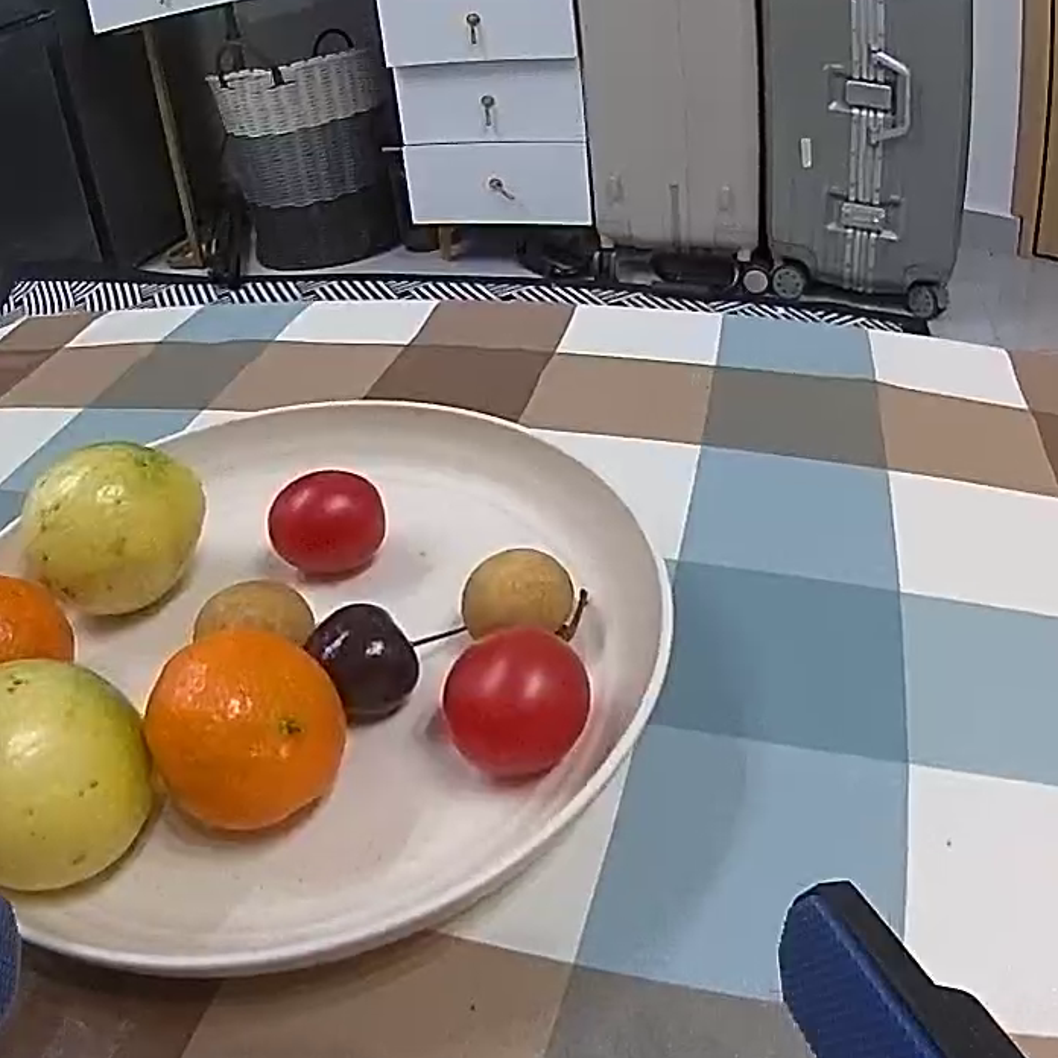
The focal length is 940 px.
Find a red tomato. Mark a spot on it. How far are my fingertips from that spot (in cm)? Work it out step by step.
Where the fingertips would meet: at (408, 891), depth ~ 12.9 cm
Red tomato: at (520, 689), depth ~ 18.8 cm
Ahead = object depth - fingertip depth = 18.8 - 12.9 = 5.9 cm
Right of the fingertips ~ 2.3 cm
Down from the fingertips ~ -2.5 cm
Distance = sqrt(ahead**2 + right**2 + down**2) = sqrt(5.9**2 + 2.3**2 + (-2.5)**2) = 6.8 cm
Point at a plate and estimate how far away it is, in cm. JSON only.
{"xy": [411, 841], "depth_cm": 19.5}
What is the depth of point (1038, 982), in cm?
14.5
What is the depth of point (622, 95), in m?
1.332
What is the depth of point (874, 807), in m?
0.185
